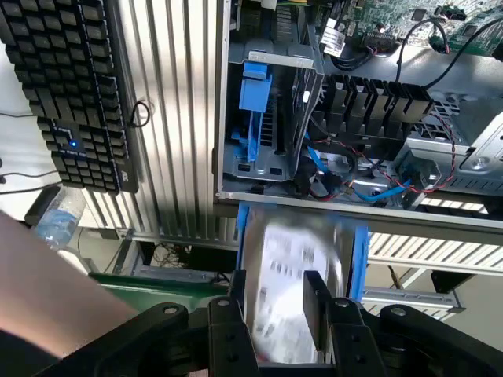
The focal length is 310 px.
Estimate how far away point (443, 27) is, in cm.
31.8
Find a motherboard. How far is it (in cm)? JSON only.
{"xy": [367, 17], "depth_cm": 31.6}
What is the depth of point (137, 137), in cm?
47.9
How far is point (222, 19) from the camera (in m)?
0.186
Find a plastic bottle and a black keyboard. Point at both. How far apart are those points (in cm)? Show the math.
Plastic bottle: pixel (56, 227), depth ≈ 64.7 cm
Black keyboard: pixel (56, 39), depth ≈ 34.0 cm
Gap in the image plane ≈ 31.2 cm
Depth gap = 64.7 − 34.0 = 30.7 cm
Straight-line distance = √(gap in the image plane² + depth gap²) = √(31.2² + 30.7²) = 43.8 cm
